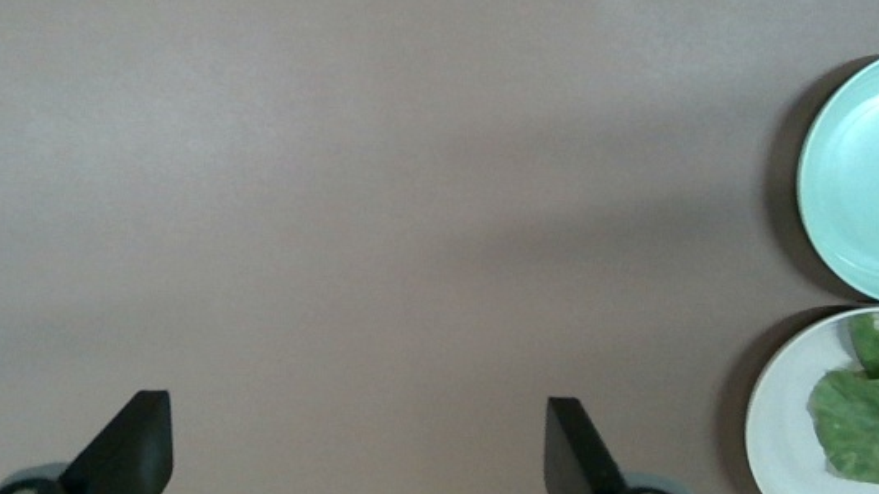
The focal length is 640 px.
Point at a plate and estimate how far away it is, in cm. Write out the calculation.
Position in the image: (860, 160)
Edge pixels: (858, 73), (858, 289)
Apparent span = 289 − 73 = 216 px
Physical span ≈ 16.5 cm
Depth = focal length × physical span ÷ apparent span = 640 × 16.5 ÷ 216 = 48.9 cm
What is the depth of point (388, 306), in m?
0.505
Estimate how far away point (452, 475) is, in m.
0.520
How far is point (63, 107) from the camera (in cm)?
48.9
